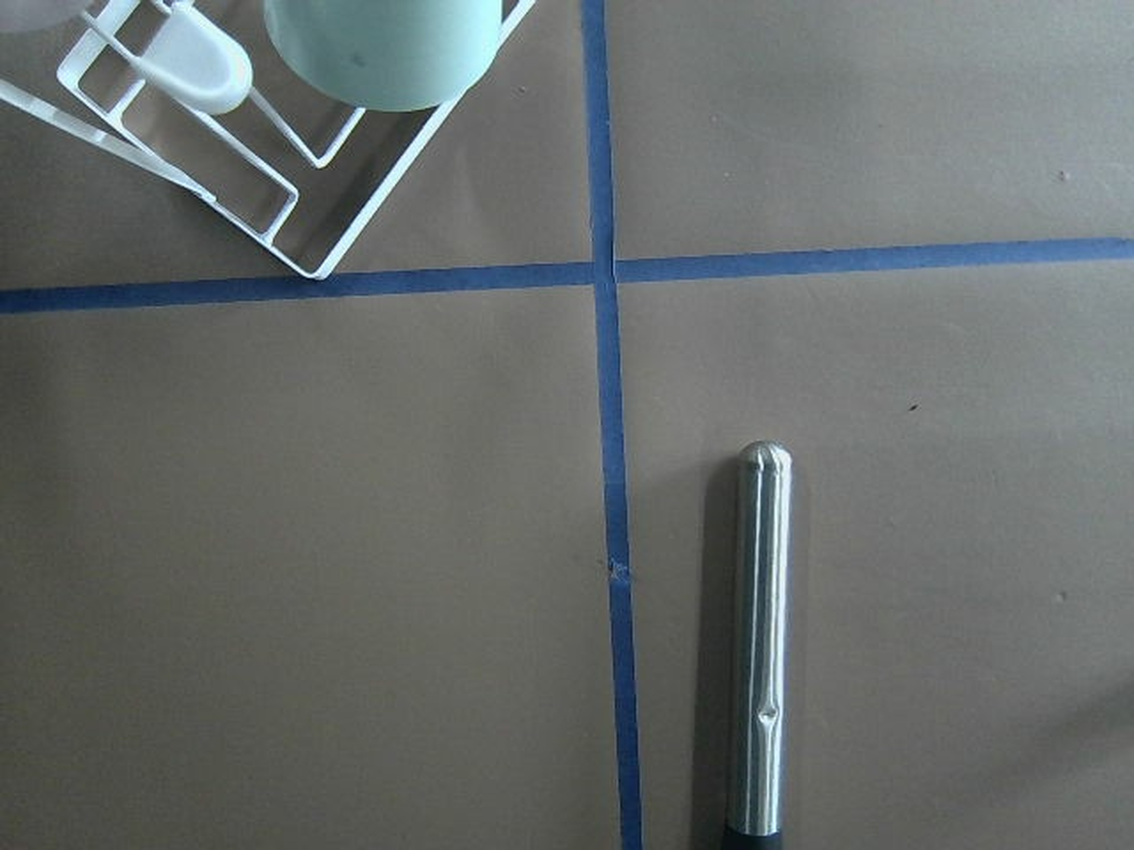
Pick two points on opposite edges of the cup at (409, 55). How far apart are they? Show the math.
Actual span ≈ 6.4 cm
Edge pixels: (282, 55), (493, 55)
Apparent span = 493 − 282 = 211 px
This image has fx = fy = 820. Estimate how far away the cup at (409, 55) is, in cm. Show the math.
Distance = focal length × actual span / apparent span = 820 × 6.4 / 211 = 24.9 cm
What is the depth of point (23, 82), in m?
0.338
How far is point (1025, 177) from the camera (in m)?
0.362
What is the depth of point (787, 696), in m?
0.379
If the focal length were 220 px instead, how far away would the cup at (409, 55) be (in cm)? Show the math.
Distance = focal length × actual span / apparent span = 220 × 6.4 / 211 = 6.7 cm
